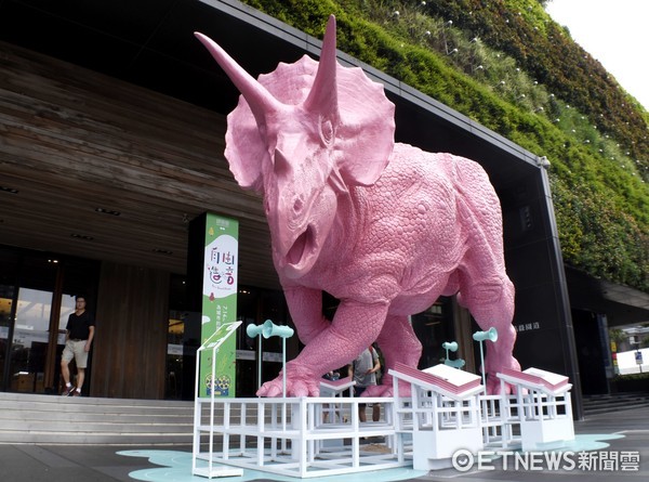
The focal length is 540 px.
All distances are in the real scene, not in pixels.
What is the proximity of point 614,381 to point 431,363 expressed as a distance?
12.2 m

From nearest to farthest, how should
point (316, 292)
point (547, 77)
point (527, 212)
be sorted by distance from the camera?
point (316, 292)
point (527, 212)
point (547, 77)

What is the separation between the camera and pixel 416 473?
3.23m

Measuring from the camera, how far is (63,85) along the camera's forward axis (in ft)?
21.6

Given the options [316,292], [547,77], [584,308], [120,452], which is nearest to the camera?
[316,292]

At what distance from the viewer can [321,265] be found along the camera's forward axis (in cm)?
362

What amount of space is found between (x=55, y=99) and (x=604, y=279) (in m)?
11.4

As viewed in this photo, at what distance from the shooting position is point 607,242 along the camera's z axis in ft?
39.7

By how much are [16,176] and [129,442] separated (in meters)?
3.52

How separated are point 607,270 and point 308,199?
11.2 meters

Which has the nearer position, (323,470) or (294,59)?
(323,470)

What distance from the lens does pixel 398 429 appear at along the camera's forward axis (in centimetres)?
363

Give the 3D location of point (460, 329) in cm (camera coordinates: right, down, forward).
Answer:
(318, 208, 1266)

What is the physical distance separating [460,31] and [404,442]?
31.0 ft

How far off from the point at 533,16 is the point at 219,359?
13.1 m

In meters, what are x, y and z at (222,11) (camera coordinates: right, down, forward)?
(-1.06, -2.38, 5.60)

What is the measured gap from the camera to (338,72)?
375 cm

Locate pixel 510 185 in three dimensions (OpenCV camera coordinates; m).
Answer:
(3.46, -1.03, 10.05)

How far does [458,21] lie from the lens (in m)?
11.2

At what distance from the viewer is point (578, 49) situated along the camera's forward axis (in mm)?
15891

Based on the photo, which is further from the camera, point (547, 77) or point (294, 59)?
point (547, 77)

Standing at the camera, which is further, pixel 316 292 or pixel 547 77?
pixel 547 77

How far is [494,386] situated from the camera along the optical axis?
500cm
